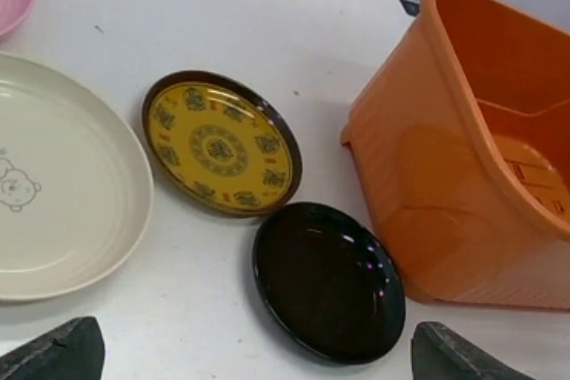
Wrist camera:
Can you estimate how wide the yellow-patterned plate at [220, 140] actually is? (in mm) 149 millimetres.
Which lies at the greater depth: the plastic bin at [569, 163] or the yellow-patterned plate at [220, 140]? The plastic bin.
